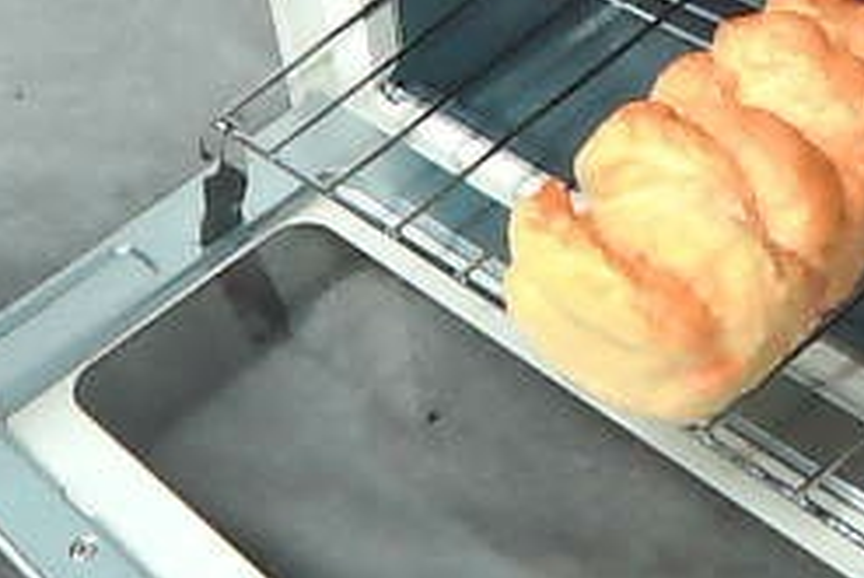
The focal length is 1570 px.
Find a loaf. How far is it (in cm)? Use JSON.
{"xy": [736, 197], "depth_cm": 30.3}
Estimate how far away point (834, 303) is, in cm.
32.8
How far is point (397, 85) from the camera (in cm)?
45.1
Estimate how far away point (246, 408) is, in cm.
45.7
